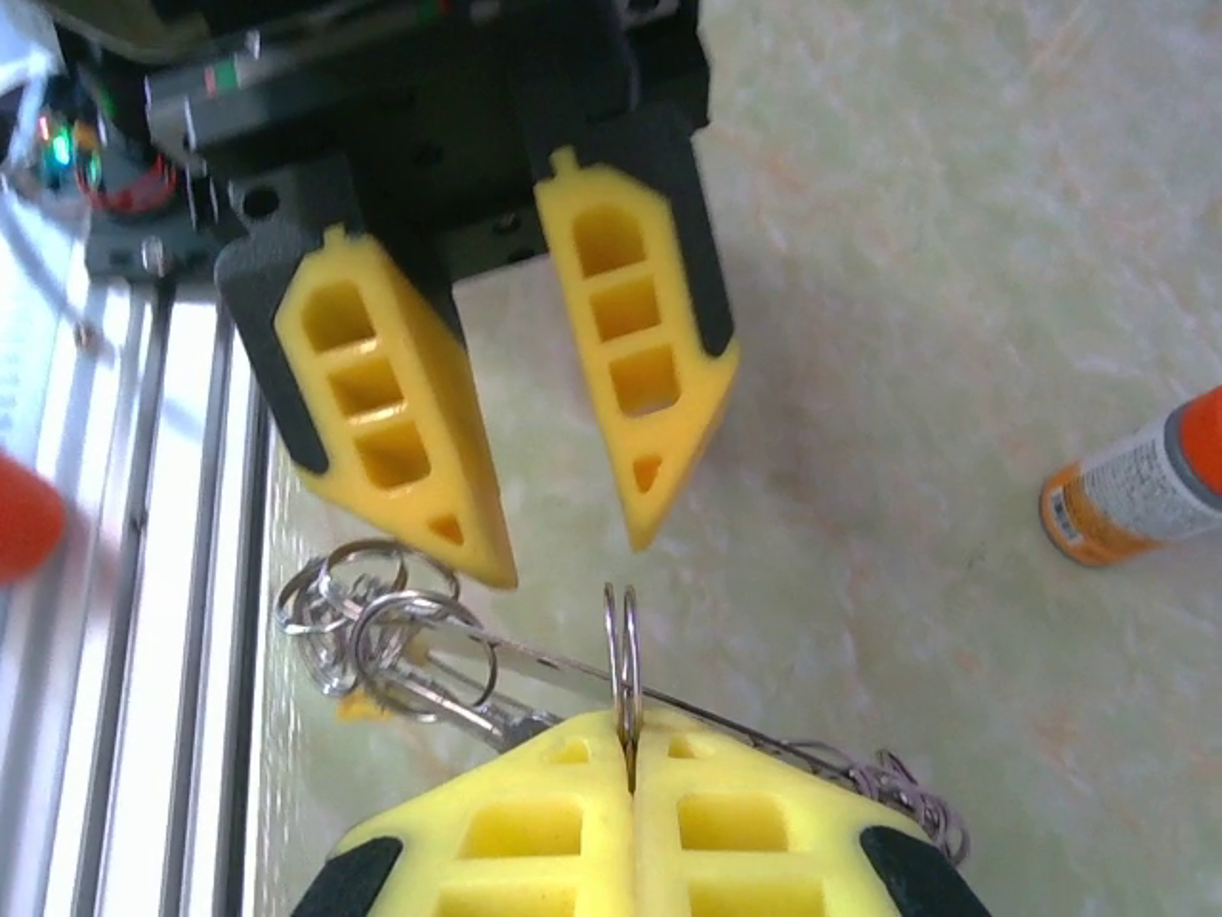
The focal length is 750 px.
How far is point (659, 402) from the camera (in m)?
0.14
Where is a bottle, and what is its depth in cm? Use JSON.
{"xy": [1142, 495], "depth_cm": 31.8}
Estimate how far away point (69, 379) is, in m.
0.34
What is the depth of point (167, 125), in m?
0.12
